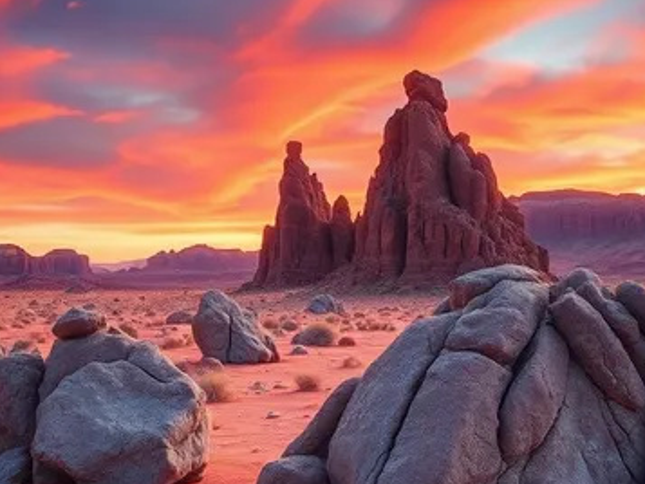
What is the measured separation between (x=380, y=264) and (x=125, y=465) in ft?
180

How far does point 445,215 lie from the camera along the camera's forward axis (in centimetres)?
5905

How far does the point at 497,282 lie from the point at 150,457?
530 centimetres

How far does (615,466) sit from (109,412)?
6.70 m

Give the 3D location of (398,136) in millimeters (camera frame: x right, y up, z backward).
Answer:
(7461, 10257, -68337)

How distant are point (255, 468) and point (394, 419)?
462 centimetres

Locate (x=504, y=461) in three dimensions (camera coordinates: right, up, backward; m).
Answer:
(1.74, -2.10, -6.35)

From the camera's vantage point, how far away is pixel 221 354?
2224cm

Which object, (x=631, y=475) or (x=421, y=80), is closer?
(x=631, y=475)

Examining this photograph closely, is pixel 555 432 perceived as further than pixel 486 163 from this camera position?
No

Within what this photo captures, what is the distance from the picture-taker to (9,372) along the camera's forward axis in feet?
34.5

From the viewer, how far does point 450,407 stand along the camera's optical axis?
633 centimetres

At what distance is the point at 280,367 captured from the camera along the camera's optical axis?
849 inches

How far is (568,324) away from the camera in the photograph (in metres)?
7.25

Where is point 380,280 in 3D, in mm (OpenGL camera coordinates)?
(5331, -3749, -63021)

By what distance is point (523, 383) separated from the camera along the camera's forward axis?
6.62m

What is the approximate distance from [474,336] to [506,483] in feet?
4.81

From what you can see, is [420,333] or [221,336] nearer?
[420,333]

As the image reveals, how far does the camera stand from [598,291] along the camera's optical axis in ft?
25.4

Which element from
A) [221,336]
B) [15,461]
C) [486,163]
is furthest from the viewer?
[486,163]

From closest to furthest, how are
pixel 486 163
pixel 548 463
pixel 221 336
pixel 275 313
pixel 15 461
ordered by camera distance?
1. pixel 548 463
2. pixel 15 461
3. pixel 221 336
4. pixel 275 313
5. pixel 486 163

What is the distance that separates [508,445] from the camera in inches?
248

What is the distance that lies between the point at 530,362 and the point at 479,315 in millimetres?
728
